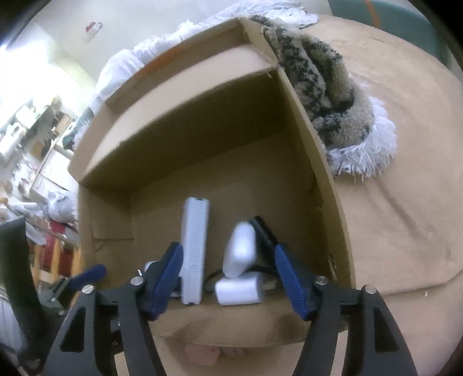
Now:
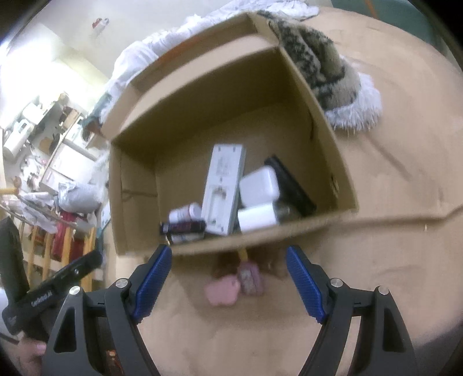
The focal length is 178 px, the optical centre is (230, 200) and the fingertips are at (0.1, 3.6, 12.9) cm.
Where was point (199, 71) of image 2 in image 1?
[177, 97]
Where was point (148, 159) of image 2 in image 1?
[122, 197]
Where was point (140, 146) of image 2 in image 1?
[112, 184]
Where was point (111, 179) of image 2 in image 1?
[81, 227]
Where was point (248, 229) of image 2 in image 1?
[227, 303]
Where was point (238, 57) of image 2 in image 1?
[223, 83]
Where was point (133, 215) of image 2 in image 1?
[107, 265]
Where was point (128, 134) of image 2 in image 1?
[97, 174]
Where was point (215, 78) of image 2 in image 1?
[196, 107]
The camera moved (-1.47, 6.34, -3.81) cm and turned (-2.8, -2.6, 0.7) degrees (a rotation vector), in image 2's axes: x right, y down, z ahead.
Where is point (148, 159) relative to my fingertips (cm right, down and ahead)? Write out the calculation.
Match in image 1: (122, 197)
Lens distortion: too large to triangulate
Depth by eye ≈ 31.1 cm
Right of the camera ≈ -15.9 cm
Down from the camera ≈ -8.0 cm
From the fingertips = (right, down, depth) - fingertips = (-15.9, -8.0, 31.1) - (0.1, 3.6, 12.9) = (-16.0, -11.6, 18.2) cm
Is that point where the fingertips would close? no
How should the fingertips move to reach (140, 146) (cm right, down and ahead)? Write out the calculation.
Match in image 1: (112, 184)
Lens distortion: too large to triangulate
Depth by eye ≈ 27.3 cm
Right of the camera ≈ -15.8 cm
Down from the camera ≈ -9.4 cm
From the fingertips = (right, down, depth) - fingertips = (-15.8, -9.4, 27.3) - (0.1, 3.6, 12.9) = (-15.9, -13.0, 14.4) cm
Is that point where the fingertips would close? no
